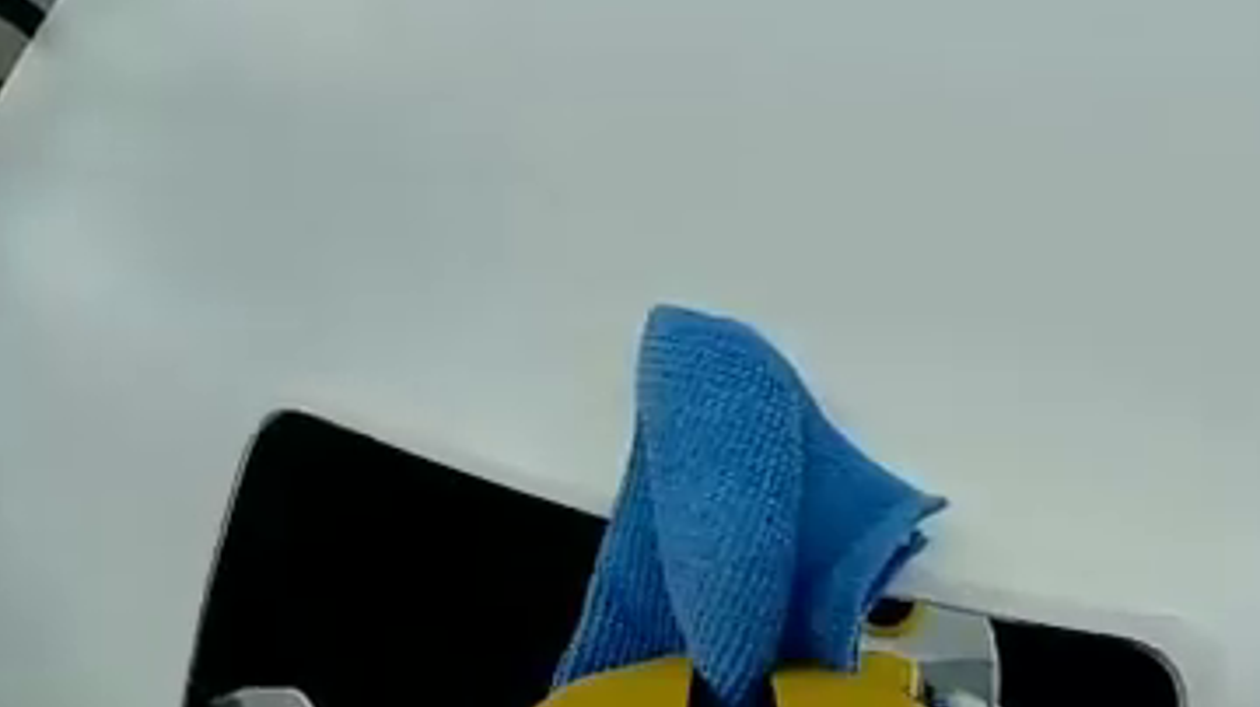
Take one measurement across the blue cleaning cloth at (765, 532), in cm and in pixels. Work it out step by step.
True span ~ 4.8 cm
Opposite edges: (620, 496), (898, 566)
Span in the image = sqrt((898 - 620)**2 + (566 - 496)**2) = 287 px
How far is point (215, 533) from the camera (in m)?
0.18
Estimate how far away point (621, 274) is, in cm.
17.1
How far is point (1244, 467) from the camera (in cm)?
12.0
